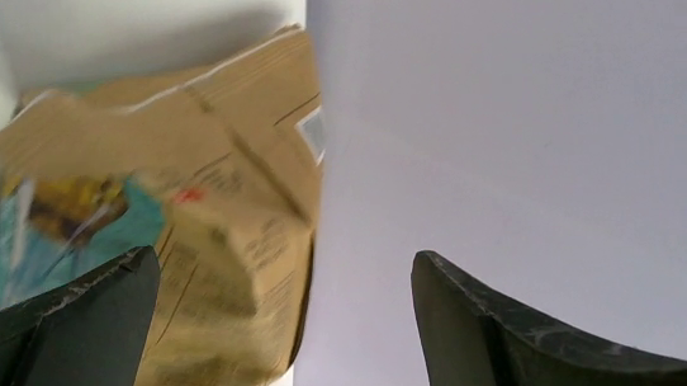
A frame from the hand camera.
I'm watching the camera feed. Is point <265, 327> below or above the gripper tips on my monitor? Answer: below
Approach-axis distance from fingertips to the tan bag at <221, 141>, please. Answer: 6.9 cm
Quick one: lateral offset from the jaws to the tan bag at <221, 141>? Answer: 2.8 cm left
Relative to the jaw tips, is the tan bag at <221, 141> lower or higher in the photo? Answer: higher
